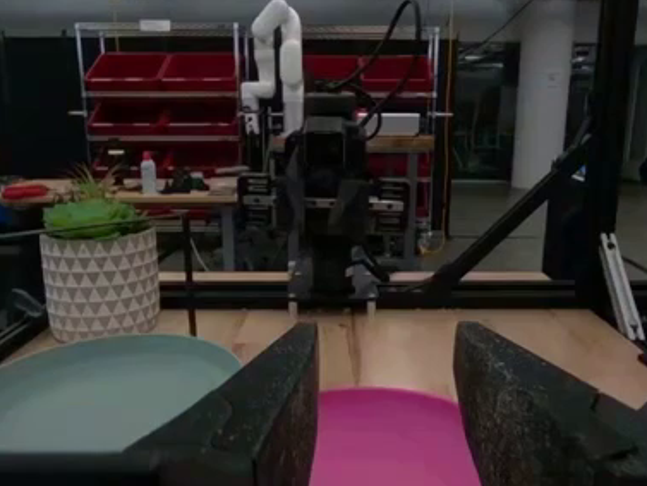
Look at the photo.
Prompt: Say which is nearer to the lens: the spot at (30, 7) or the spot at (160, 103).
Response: spot at (160, 103)

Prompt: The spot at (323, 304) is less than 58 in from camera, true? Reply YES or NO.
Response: YES

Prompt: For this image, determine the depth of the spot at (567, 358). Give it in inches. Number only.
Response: 24.0

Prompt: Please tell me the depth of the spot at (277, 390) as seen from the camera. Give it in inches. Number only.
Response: 3.0

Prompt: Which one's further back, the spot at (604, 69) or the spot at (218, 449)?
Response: spot at (604, 69)

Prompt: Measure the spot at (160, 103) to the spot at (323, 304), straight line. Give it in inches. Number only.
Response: 137.2

